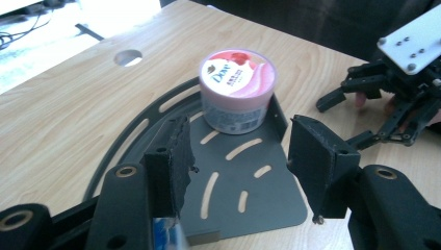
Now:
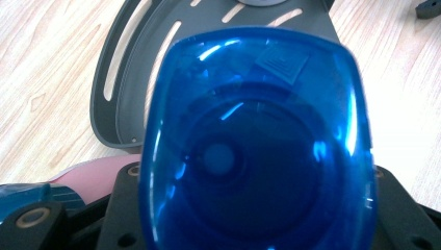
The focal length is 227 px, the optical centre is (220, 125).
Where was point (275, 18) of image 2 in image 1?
[241, 144]
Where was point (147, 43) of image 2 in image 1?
[138, 154]
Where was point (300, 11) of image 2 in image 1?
[260, 140]
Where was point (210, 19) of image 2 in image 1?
[191, 141]
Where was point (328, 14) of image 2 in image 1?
[280, 144]
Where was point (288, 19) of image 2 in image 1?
[251, 145]
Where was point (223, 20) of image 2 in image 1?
[201, 142]
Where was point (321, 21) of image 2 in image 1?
[276, 149]
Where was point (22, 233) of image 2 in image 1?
on the gripper
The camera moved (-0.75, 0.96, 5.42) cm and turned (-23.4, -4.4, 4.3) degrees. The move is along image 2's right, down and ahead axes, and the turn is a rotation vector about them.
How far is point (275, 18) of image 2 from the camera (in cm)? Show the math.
In image 1: (241, 144)
Lens distortion: small
With the camera's turn undone = (241, 144) rotated by (23.4, 4.4, -4.3) degrees = (258, 46)
Parallax in y = 46 - 18 = 28 px
Pixels from centre = 46 - 125 = -79 px
Depth = (focal length * move down - pixels from centre * move ahead) / parallax = (227 * 0.96 - (-79) * 5.42) / 28 = (217.92 - (-428.18)) / 28 = 646.1 / 28 = 23.1 cm
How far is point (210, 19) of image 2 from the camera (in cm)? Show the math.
In image 1: (191, 141)
Lens distortion: small
With the camera's turn undone = (191, 141) rotated by (23.4, 4.4, -4.3) degrees = (205, 47)
Parallax in y = 47 - 19 = 28 px
Pixels from centre = 47 - 125 = -78 px
Depth = (focal length * move down - pixels from centre * move ahead) / parallax = (227 * 0.96 - (-78) * 5.42) / 28 = (217.92 - (-422.76)) / 28 = 640.68 / 28 = 22.9 cm
